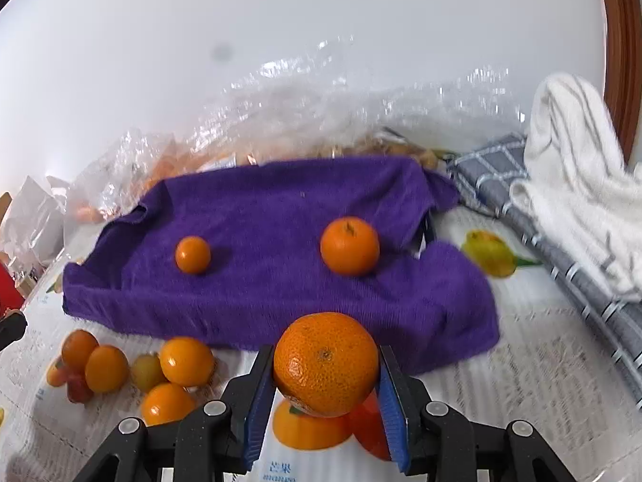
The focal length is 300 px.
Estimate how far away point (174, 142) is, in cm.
37.7
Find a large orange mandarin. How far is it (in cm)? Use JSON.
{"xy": [326, 368], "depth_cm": 9.6}
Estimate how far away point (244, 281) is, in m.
0.23
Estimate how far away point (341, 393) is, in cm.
9.5
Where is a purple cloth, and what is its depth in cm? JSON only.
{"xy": [263, 220], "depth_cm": 28.4}
